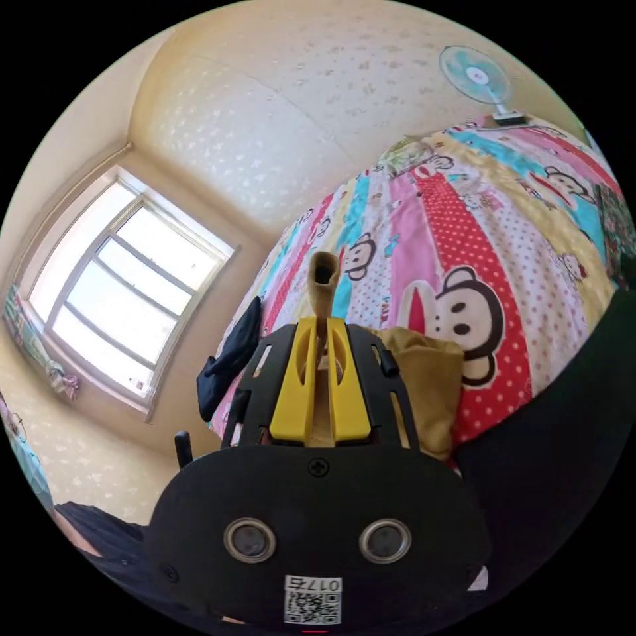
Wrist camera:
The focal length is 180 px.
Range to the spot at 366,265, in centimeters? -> Somewhere near 50.9 centimeters.
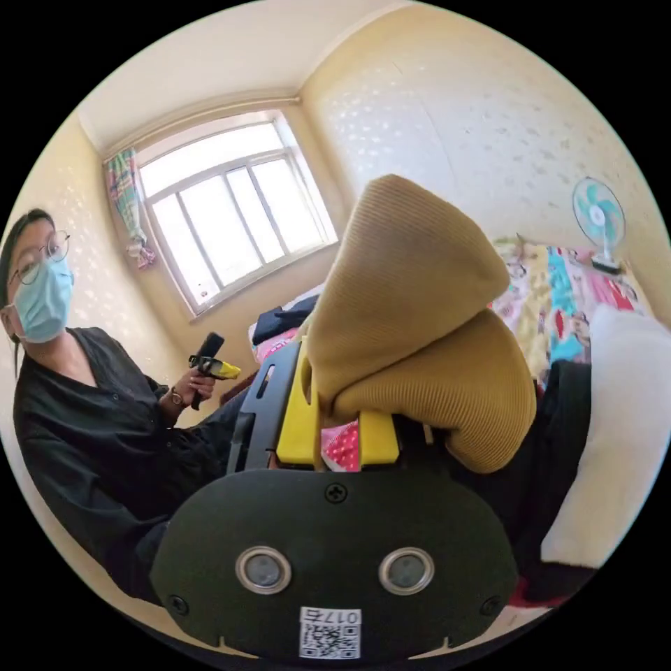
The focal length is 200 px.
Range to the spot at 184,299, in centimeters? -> Somewhere near 159.8 centimeters.
